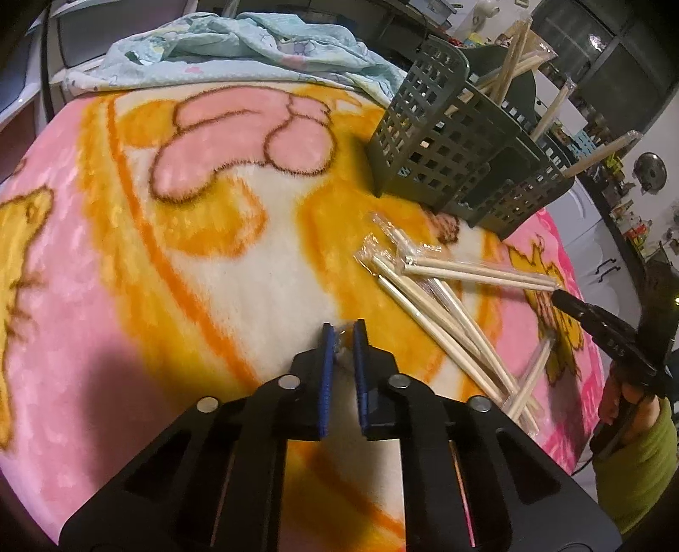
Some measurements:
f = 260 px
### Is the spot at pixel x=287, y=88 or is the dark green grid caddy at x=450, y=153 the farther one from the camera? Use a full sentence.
From the camera's viewpoint, the farther of the spot at pixel x=287, y=88 and the dark green grid caddy at x=450, y=153 is the spot at pixel x=287, y=88.

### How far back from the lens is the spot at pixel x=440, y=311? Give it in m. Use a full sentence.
As far as I can tell, the spot at pixel x=440, y=311 is 0.149 m from the camera.

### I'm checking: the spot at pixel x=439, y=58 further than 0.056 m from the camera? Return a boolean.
True

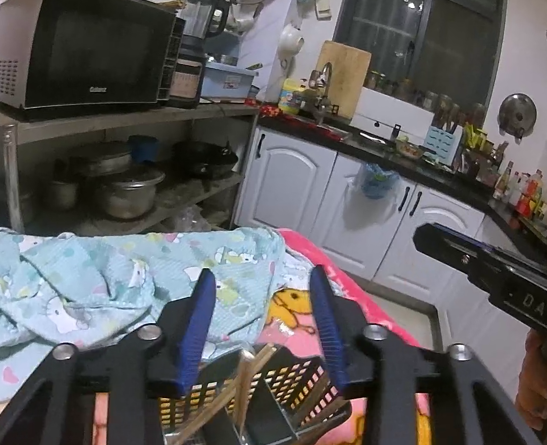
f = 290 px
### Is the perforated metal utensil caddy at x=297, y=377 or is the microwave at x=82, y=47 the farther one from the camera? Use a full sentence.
From the camera's viewpoint, the farther of the perforated metal utensil caddy at x=297, y=377 and the microwave at x=82, y=47 is the microwave.

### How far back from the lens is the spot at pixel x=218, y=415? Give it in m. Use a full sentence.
As far as I can tell, the spot at pixel x=218, y=415 is 0.231 m from the camera.

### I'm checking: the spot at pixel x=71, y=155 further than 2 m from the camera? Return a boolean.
False

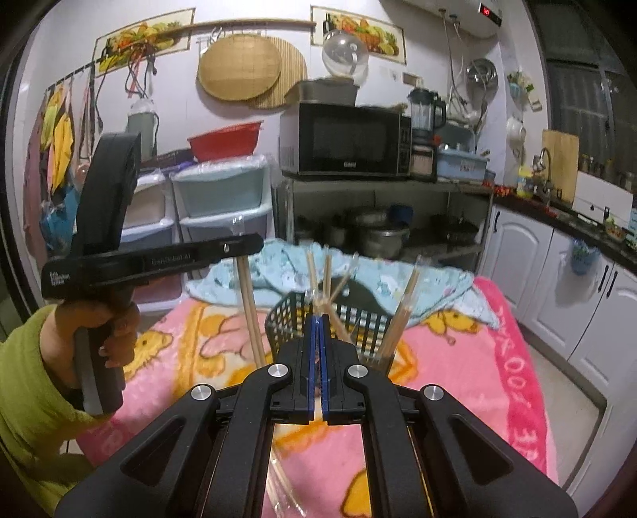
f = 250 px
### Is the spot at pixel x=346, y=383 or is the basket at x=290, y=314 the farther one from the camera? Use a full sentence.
From the camera's viewpoint, the farther of the spot at pixel x=346, y=383 and the basket at x=290, y=314 is the basket at x=290, y=314.

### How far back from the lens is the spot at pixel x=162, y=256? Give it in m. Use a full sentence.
As far as I can tell, the spot at pixel x=162, y=256 is 0.120 m from the camera.

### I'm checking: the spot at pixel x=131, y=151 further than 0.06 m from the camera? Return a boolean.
True

